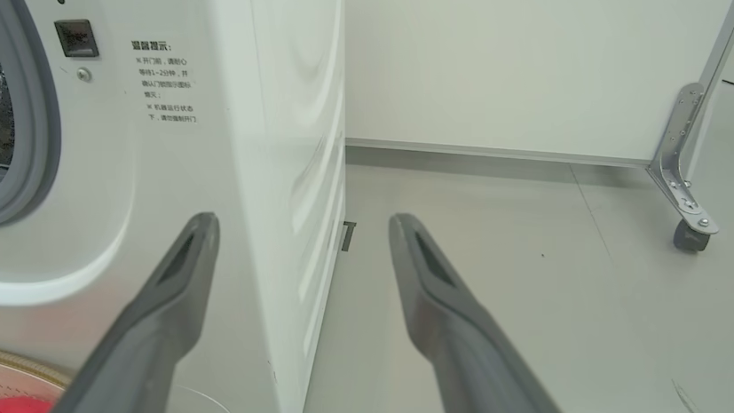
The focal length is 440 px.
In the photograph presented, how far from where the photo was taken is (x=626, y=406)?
585 mm

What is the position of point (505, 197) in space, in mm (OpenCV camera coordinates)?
(267, -20, 940)

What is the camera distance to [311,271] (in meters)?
0.514

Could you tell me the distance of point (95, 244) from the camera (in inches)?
12.47

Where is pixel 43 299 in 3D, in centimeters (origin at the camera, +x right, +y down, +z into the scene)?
(-29.2, 8.4, 34.3)

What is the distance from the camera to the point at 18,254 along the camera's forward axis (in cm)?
33.9

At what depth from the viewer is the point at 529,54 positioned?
2.666ft

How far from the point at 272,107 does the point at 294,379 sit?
0.971ft

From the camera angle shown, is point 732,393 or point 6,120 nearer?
point 6,120

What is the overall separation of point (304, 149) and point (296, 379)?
9.80 inches

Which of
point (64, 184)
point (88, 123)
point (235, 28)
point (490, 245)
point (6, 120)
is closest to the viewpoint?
point (235, 28)

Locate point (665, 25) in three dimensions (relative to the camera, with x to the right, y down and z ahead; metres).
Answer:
(0.464, -0.287, 0.775)

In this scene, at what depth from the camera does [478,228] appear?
857 mm

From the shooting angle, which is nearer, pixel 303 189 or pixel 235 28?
pixel 235 28

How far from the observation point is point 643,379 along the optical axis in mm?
617

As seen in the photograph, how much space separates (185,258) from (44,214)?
12.40 inches

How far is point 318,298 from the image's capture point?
0.587 m

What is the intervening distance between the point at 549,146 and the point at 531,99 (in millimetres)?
109

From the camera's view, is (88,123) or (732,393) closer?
(88,123)

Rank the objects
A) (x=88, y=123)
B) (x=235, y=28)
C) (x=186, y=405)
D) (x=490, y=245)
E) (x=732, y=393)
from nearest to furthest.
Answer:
(x=235, y=28) → (x=88, y=123) → (x=186, y=405) → (x=732, y=393) → (x=490, y=245)

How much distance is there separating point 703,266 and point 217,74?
0.866 m

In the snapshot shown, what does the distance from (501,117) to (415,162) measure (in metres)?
0.219

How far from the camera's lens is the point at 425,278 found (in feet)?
0.320
